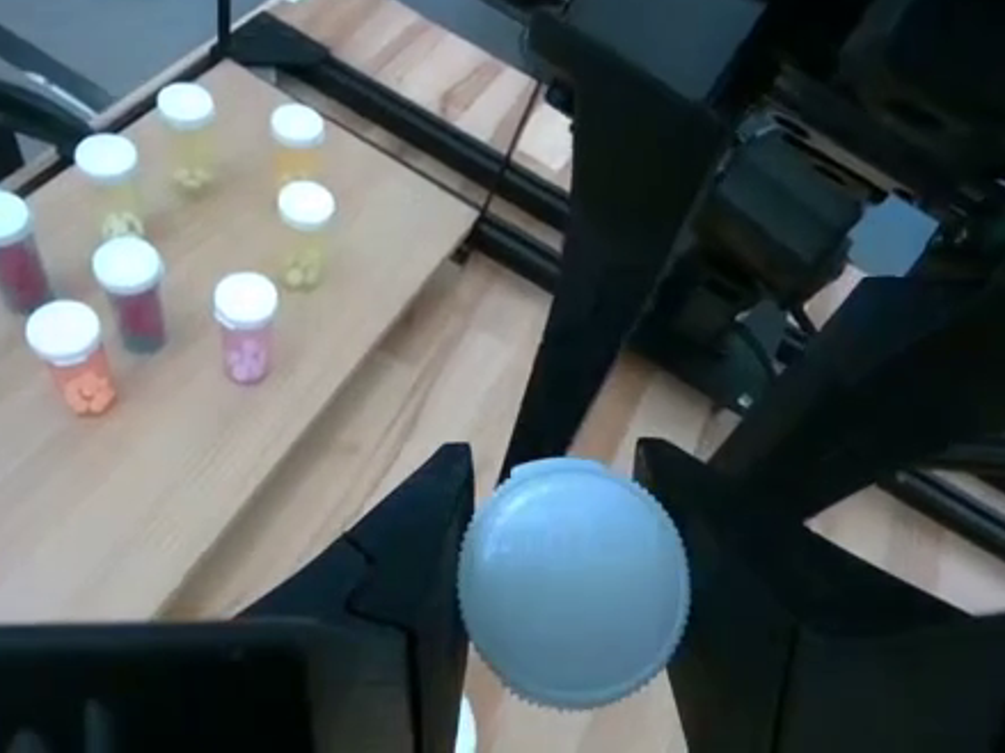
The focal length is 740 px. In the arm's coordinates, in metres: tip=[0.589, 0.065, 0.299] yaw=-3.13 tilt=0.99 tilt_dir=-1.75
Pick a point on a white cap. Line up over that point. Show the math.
White cap: pixel (571, 577)
Where the gripper would land: (338, 731)
Error right in the image ≈ -0.005 m (measured parallel to the ground, though from here the point appears right of the landing spot)
Error up in the image ≈ -0.022 m (measured parallel to the ground, though from here the point appears above the landing spot)
Image right, in the arm's axes = (cos(yaw), sin(yaw)) = (cos(-3.13), sin(-3.13)) = (-1.000, -0.012)
Image up, in the arm's axes = (-sin(yaw), cos(yaw)) = (0.012, -1.000)
Move = error right × image right + error up × image up = -0.005 × (-1.000, -0.012) + (-0.022) × (0.012, -1.000) = (0.005, 0.022) m
New position = tip + move = (0.589, 0.065) + (0.005, 0.022) = (0.594, 0.087) m
Distance to move = √(0.005² + 0.022²) = 0.023 m
Lined up to begin with (within 0.02 m)? 0.023 ≥ 0.02, so no
